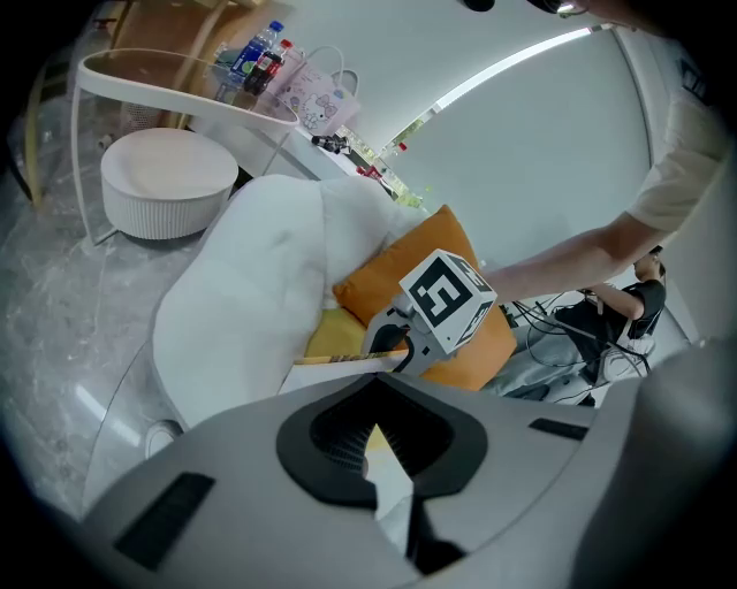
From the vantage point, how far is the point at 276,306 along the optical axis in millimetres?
210

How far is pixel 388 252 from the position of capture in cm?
42.1

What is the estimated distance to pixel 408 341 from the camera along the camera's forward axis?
21.5 centimetres

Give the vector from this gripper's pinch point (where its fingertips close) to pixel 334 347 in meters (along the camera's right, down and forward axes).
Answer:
(-0.083, 0.061, 0.242)

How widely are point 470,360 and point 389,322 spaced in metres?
0.31

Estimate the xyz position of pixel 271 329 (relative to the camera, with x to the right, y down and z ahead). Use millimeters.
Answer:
(-123, 45, 196)

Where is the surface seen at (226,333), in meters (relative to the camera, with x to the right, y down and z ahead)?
(-0.157, 0.043, 0.155)

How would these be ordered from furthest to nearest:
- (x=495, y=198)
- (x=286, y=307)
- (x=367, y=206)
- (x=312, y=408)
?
(x=495, y=198)
(x=367, y=206)
(x=286, y=307)
(x=312, y=408)

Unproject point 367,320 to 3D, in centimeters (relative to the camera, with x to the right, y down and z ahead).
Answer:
(-0.6, 6.5, 41.7)

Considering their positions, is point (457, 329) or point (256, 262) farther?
point (256, 262)

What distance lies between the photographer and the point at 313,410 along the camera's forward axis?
0.218 feet

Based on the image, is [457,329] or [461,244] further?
[461,244]

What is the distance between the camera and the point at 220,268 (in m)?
0.17

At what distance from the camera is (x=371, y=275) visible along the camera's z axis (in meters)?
0.41

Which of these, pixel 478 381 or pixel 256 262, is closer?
pixel 256 262

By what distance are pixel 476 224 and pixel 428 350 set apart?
3.188 ft

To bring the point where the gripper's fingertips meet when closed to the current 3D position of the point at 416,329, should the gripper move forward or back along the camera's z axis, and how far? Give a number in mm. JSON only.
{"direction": "forward", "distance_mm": 99}

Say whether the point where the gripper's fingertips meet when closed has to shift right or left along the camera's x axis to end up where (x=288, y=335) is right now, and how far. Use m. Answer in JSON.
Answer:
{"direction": "left", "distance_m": 0.119}

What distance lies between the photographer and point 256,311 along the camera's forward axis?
0.612 feet

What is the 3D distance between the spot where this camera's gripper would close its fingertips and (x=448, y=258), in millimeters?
115

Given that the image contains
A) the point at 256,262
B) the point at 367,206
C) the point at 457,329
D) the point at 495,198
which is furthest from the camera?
the point at 495,198

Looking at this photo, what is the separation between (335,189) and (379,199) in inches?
5.00

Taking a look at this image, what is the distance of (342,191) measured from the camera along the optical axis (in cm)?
33.9

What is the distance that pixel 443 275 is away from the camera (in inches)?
6.07

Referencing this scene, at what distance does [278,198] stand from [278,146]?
0.34 meters

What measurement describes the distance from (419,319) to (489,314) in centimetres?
36.7

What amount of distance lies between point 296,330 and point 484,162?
1031 mm
